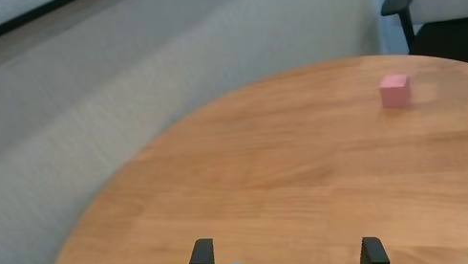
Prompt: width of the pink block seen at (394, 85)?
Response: about 3.5 centimeters

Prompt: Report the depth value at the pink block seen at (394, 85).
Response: about 45.7 centimeters

